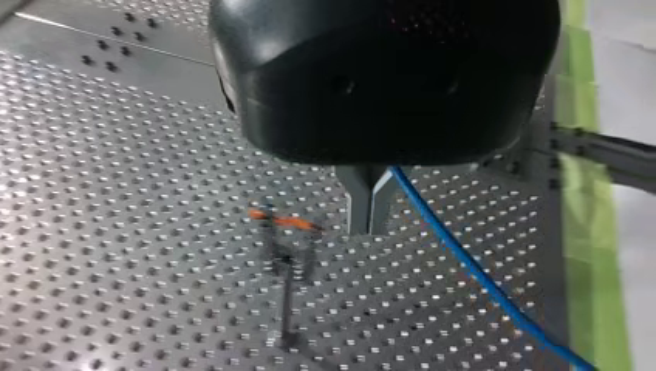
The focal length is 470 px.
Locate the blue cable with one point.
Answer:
(469, 265)

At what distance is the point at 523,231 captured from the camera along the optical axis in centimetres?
44.9

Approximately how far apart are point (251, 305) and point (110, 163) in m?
0.20

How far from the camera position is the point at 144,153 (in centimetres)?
46.2

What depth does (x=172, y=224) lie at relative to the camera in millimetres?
417

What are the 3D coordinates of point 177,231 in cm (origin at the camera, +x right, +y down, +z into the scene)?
(-13.7, 2.7, 41.4)

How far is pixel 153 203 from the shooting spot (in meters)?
0.43

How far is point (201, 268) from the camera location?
1.296 ft

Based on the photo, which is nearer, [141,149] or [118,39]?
[141,149]

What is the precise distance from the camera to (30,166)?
441 mm

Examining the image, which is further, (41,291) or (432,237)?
(432,237)

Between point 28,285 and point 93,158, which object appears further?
point 93,158

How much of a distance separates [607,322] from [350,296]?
0.22 meters

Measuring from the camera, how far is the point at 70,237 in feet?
1.31

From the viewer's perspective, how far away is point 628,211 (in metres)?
0.47

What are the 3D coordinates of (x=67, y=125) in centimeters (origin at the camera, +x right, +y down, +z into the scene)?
(-26.8, -7.5, 47.6)

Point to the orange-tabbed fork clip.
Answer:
(299, 223)

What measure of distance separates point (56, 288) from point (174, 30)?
13.71 inches

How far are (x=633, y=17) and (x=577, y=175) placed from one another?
38.4 cm
